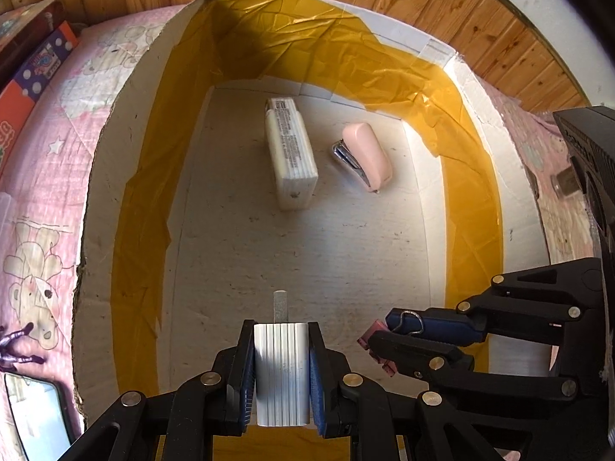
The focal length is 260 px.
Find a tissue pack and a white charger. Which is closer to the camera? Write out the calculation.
Tissue pack: pixel (291, 158), depth ≈ 15.6 cm
White charger: pixel (281, 379), depth ≈ 9.3 cm
Comparison: 9.3 < 15.6
Closer: white charger
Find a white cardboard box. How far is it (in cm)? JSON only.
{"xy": [142, 119], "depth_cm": 10.5}
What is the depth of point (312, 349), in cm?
9.8
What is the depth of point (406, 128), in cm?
24.4
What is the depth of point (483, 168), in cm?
14.5
